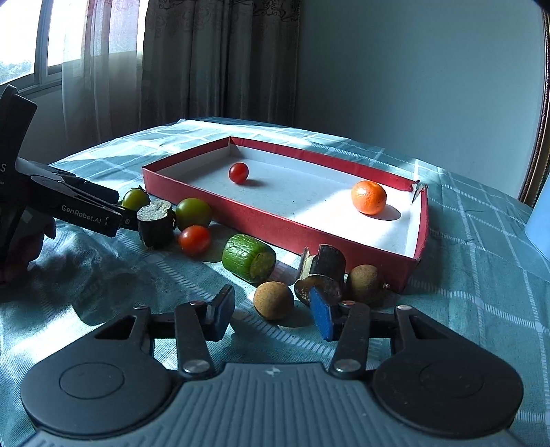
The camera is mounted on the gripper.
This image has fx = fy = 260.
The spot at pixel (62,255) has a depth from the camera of 0.186 meters.
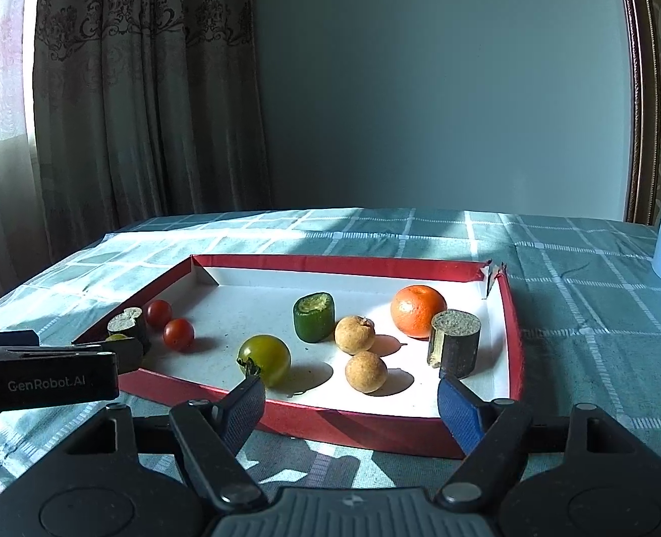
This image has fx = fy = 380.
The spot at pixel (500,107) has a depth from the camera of 0.928 meters.
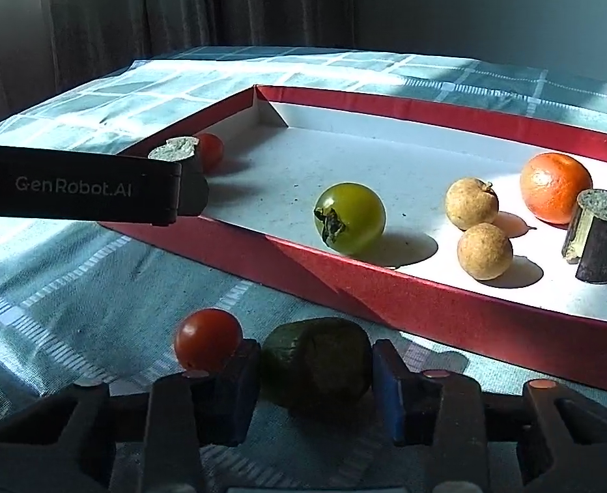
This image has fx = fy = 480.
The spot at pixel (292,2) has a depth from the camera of 1.202 meters.
